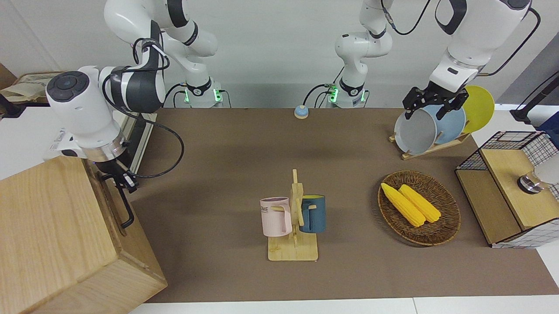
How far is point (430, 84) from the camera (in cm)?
67.1
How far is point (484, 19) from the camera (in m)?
0.50
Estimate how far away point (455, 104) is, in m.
0.73
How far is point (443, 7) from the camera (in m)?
0.59
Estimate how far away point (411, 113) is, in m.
0.74
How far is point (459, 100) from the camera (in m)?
0.70
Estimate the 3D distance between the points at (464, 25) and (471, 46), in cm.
4.6
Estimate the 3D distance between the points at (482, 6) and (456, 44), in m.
0.08
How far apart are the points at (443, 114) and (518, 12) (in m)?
0.31
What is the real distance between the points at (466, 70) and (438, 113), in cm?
20.6
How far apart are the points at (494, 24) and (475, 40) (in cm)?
3.9
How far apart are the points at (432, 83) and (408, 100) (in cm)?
7.6
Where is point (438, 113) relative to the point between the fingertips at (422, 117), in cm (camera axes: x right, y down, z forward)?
4.3, -1.2, -0.7
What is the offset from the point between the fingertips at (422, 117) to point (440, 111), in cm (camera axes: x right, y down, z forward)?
4.3, -1.5, -1.8
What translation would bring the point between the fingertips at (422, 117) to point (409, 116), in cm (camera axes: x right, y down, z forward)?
-4.7, 0.0, -2.3
